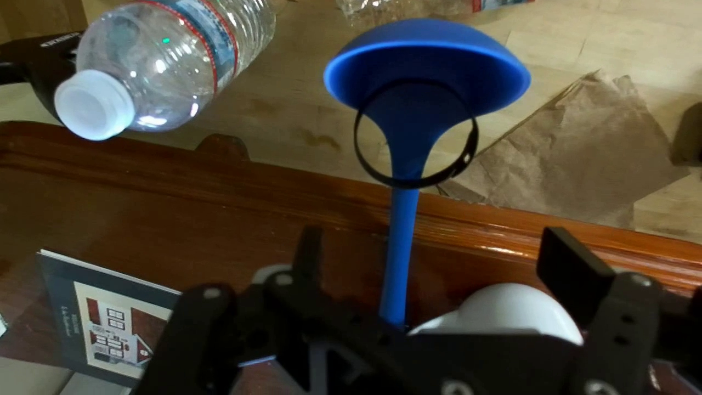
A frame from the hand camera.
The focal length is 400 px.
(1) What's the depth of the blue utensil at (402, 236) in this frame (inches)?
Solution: Roughly 9.4 in
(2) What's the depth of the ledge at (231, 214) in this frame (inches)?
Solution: Roughly 10.1 in
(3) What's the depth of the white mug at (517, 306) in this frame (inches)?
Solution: Roughly 9.4 in
